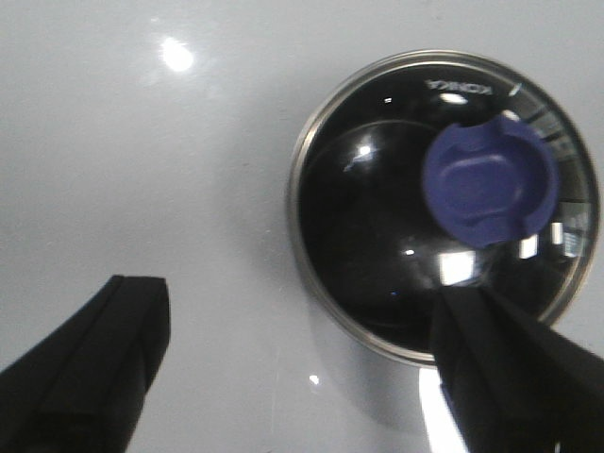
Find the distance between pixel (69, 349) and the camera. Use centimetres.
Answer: 8.1
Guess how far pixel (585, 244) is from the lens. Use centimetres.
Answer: 24.6
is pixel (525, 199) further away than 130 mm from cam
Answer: Yes
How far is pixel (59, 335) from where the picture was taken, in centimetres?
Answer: 8.4
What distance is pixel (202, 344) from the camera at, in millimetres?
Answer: 309
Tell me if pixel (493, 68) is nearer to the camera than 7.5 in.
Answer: No
